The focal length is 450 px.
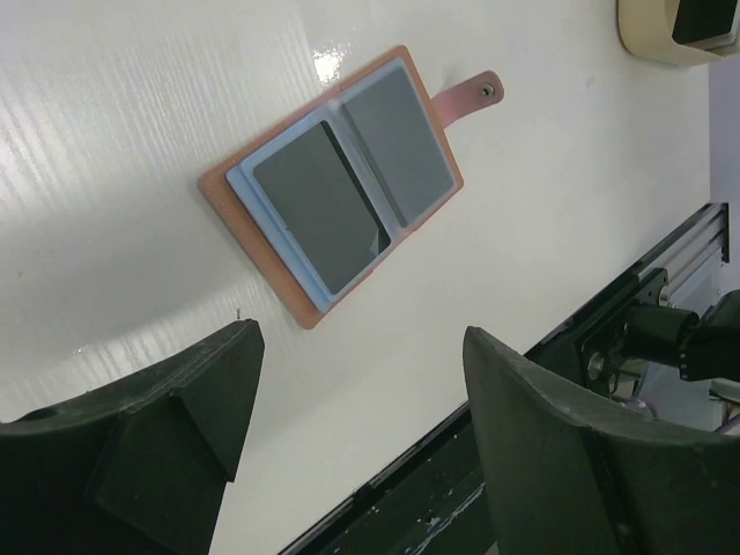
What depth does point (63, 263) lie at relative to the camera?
0.192 m

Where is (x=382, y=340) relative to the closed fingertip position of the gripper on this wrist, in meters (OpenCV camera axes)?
(0.009, 0.023, 0.155)

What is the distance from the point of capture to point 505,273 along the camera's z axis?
374 mm

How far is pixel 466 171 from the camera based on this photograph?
33.2 cm

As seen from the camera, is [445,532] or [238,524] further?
[445,532]

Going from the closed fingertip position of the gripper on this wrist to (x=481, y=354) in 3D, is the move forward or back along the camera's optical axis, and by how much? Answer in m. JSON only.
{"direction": "back", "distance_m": 0.028}

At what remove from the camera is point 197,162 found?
0.721ft

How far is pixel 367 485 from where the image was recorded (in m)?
0.314

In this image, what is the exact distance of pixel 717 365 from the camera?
41.1 centimetres

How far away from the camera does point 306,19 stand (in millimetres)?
244

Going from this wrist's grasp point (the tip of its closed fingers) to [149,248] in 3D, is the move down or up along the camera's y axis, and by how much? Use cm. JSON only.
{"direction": "up", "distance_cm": 3.2}

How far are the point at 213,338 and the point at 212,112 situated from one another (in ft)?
0.466

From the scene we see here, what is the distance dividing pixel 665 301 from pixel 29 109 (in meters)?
0.627

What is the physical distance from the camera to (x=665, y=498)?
4.9 cm

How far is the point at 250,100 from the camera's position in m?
0.231

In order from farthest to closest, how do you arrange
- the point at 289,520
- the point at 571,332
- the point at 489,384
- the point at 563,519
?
the point at 571,332, the point at 289,520, the point at 489,384, the point at 563,519

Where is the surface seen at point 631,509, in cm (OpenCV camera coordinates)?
(3.2, 2.8, 5.5)

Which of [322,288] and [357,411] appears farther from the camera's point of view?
[357,411]

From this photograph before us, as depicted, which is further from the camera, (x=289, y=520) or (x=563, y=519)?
(x=289, y=520)

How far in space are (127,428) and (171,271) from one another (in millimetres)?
163

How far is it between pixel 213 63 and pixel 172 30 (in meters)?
0.021

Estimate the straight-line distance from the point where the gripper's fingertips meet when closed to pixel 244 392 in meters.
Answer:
0.041

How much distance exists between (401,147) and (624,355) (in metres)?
0.380

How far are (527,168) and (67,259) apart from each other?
12.90 inches

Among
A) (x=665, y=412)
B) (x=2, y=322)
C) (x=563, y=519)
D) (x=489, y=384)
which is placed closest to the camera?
(x=563, y=519)

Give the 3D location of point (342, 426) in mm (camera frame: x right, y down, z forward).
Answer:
(-21, 94, 294)

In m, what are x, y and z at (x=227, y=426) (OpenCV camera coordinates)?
(-0.038, 0.037, 0.116)
